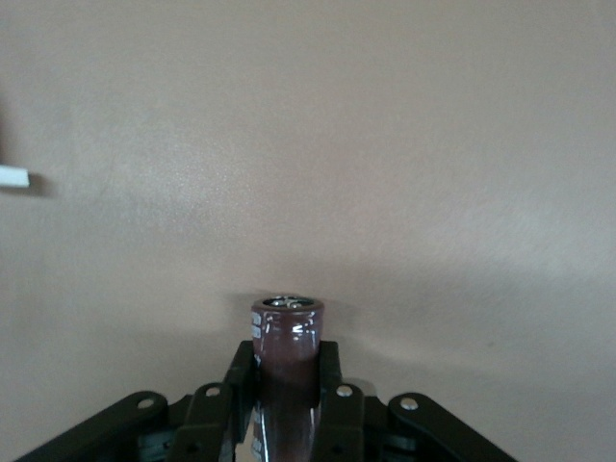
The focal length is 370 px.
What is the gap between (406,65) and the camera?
0.572ft

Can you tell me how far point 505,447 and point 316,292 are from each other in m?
0.117

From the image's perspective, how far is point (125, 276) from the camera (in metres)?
0.173

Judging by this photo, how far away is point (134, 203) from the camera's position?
0.173 meters

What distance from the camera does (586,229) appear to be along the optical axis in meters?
0.176

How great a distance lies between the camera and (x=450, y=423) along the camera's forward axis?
0.101 meters

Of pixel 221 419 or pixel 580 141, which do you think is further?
pixel 580 141

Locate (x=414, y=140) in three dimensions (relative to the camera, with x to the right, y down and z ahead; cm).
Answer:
(4.8, -4.5, 17.5)

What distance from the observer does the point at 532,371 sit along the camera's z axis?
0.176 metres

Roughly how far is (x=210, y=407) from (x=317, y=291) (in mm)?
76

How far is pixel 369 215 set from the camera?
0.573ft

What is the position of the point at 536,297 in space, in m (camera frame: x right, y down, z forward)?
(0.107, 0.030, 0.176)

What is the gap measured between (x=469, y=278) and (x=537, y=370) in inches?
2.16

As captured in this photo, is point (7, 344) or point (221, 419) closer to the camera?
point (221, 419)

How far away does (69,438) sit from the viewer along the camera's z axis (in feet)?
0.318

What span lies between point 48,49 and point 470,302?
0.755 feet

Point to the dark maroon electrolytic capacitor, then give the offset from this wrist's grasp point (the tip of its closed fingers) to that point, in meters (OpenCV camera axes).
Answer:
[287,339], offset (0.002, -0.024, -0.028)
